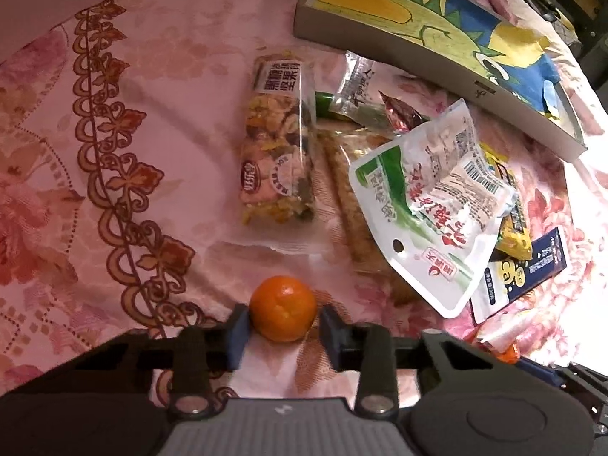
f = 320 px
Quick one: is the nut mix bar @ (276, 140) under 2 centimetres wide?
no
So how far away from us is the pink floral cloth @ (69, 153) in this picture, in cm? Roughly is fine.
17 centimetres
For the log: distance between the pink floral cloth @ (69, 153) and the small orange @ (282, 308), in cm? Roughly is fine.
17 centimetres
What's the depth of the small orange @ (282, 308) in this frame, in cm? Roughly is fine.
15 centimetres
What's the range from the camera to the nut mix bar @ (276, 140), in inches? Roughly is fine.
7 inches
